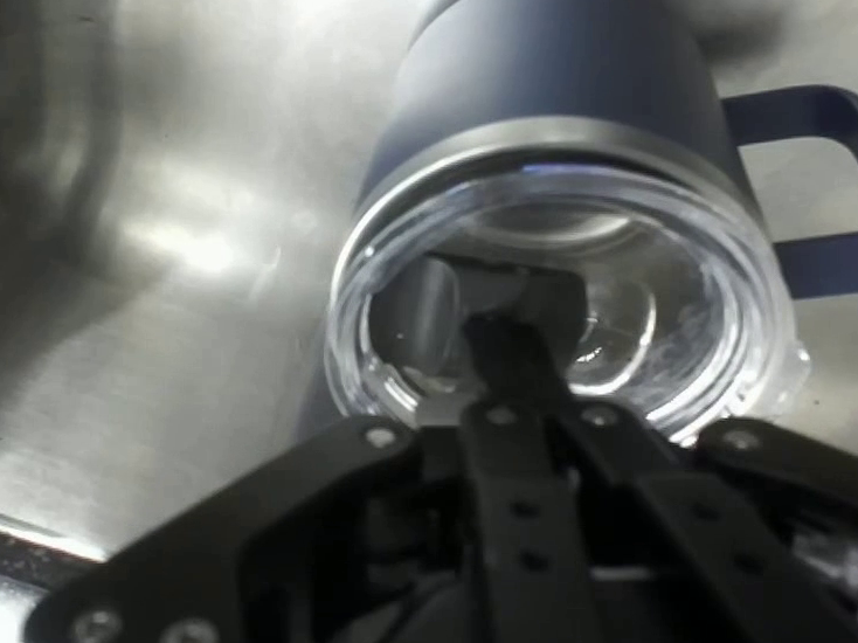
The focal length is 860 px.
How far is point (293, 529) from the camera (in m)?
0.10
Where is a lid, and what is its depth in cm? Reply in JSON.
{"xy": [572, 246], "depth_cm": 17.6}
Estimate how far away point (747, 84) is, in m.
0.24
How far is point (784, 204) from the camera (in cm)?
25.6
